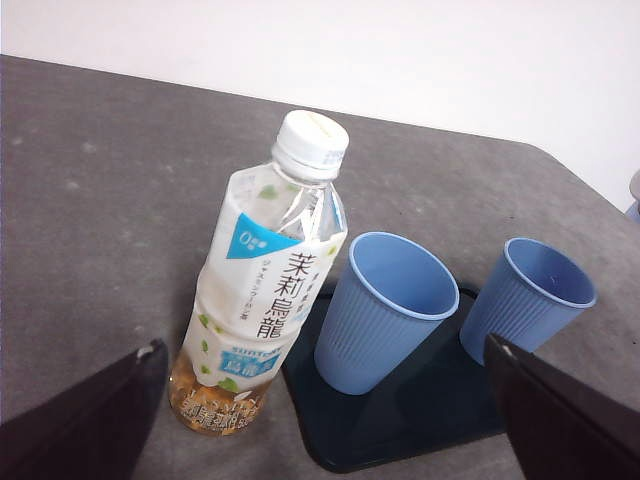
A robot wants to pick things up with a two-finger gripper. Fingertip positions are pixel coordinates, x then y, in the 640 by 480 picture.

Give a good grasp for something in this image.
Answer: [[226, 144], [357, 232]]

